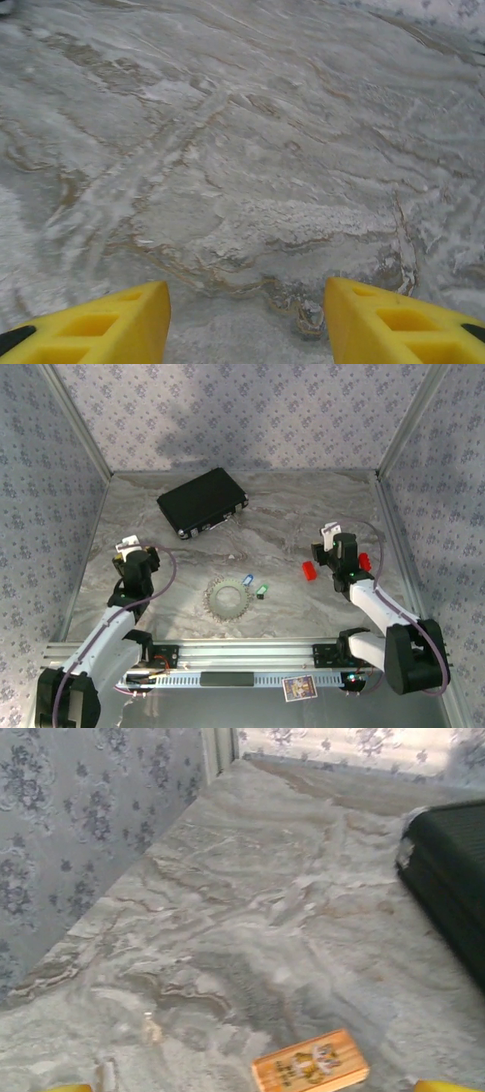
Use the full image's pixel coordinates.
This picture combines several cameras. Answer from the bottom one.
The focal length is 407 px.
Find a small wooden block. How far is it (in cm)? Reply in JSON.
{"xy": [310, 1070], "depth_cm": 22.5}
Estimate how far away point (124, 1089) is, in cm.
24.0
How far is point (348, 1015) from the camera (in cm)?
26.4
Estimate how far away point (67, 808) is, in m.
0.36
